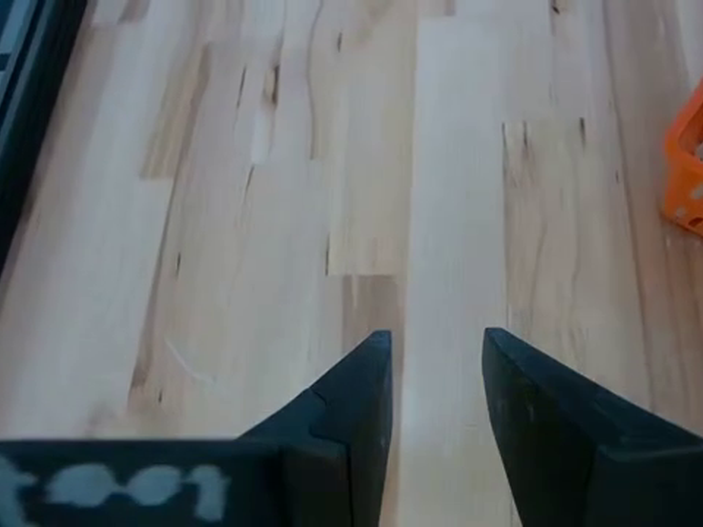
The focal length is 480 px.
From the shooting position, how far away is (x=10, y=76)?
0.985 ft

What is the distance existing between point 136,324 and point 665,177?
25.8 cm

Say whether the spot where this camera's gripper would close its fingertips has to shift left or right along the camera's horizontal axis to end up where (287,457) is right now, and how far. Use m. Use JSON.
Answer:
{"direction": "left", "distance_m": 0.026}

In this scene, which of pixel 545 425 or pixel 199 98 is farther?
pixel 199 98

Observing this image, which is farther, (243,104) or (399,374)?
(243,104)

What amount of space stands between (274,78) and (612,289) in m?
0.210

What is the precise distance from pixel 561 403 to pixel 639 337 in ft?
0.467

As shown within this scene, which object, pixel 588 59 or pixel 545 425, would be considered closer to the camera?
pixel 545 425

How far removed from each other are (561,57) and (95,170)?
0.262 m

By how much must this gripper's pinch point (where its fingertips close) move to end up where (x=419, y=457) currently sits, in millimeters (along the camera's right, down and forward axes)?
(7, 58, 81)

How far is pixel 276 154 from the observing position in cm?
25.6

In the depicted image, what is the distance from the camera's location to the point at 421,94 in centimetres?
24.5

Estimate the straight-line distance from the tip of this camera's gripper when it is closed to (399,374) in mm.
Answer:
98

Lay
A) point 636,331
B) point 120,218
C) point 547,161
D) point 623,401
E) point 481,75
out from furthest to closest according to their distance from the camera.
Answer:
point 120,218
point 481,75
point 547,161
point 636,331
point 623,401

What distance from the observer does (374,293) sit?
21.6cm

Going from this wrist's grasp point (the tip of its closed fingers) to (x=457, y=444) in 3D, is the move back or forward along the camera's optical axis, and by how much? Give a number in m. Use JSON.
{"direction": "forward", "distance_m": 0.079}

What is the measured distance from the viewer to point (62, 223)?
0.915 feet

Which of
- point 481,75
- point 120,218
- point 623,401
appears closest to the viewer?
point 623,401

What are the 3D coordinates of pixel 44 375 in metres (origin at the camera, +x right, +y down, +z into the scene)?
(-0.151, 0.056, 0.249)

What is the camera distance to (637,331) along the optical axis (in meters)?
0.180

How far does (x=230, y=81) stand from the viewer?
11.09 inches

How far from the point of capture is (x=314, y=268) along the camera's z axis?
0.228 m

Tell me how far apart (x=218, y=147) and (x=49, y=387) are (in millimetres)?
148

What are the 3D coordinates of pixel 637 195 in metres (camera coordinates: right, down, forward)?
(0.127, -0.030, 0.198)

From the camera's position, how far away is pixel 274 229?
0.792ft

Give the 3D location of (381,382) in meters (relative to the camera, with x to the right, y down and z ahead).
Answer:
(0.005, 0.020, 0.079)

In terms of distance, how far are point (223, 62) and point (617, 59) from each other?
0.712 ft
